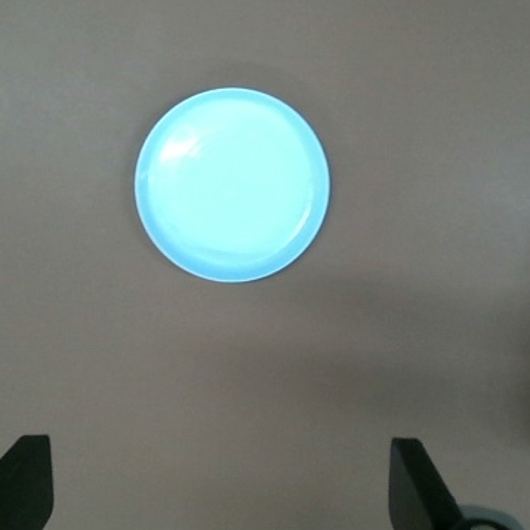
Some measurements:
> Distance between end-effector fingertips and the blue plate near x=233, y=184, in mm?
419 millimetres away.
